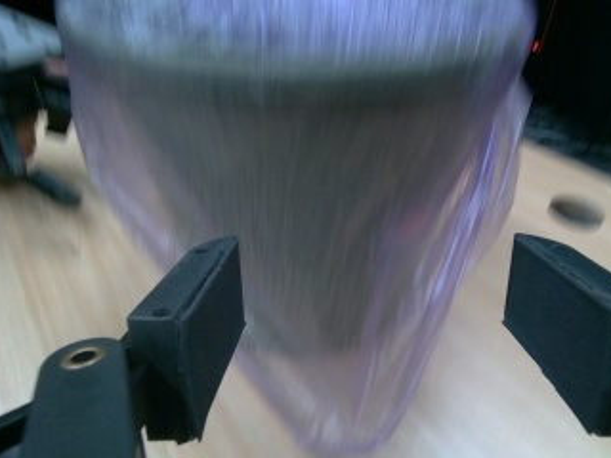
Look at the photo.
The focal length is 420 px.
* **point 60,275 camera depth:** 13 inches
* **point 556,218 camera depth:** 15 inches
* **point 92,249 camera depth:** 14 inches
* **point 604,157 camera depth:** 64 inches
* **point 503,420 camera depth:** 9 inches
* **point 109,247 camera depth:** 14 inches
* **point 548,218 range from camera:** 15 inches
